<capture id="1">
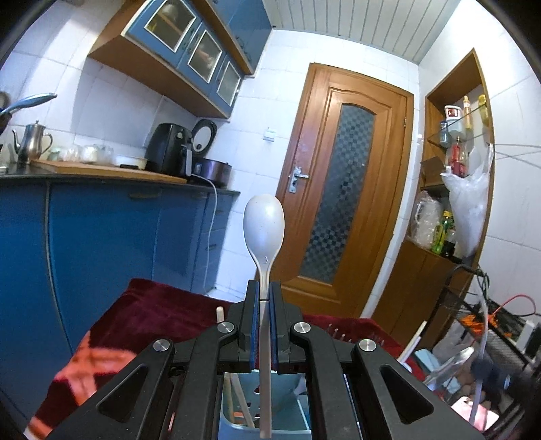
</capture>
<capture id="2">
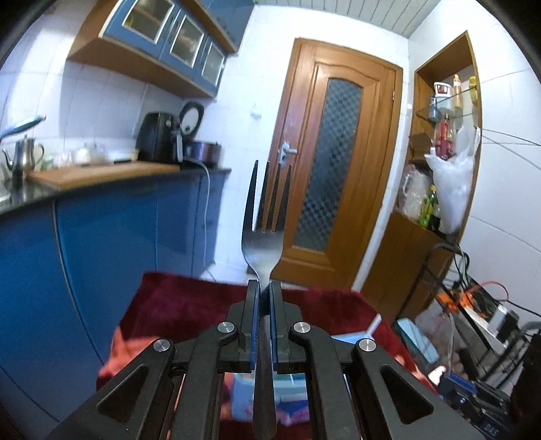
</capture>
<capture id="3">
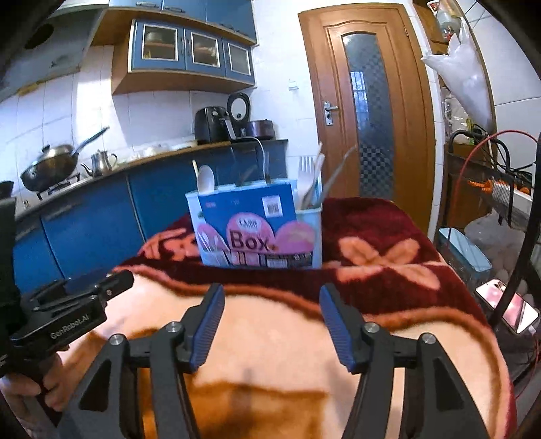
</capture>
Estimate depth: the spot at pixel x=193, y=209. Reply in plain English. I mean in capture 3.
Roughly 28.9 centimeters from the viewpoint.
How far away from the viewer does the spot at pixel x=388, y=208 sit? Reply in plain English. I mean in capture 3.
Roughly 42.2 centimeters from the viewpoint.
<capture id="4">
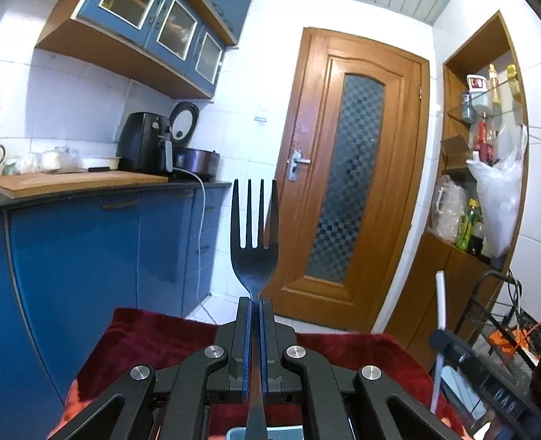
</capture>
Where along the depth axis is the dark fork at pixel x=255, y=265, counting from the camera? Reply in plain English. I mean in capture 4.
12.2 centimeters.
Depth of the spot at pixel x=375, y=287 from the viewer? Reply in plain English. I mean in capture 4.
Close to 136.9 centimeters.
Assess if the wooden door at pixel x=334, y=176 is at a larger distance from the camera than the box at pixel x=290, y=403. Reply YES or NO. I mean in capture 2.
YES
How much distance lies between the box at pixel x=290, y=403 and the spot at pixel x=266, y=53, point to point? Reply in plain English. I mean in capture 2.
Somewhere around 181.0 centimeters.
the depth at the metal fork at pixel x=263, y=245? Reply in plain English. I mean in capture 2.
13.1 centimeters or so.
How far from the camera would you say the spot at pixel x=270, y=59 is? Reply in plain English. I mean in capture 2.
Roughly 116.2 centimeters from the viewpoint.
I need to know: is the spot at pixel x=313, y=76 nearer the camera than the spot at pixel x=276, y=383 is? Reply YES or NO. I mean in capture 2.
NO
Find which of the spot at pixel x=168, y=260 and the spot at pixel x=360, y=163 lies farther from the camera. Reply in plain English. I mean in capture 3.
The spot at pixel x=360, y=163.
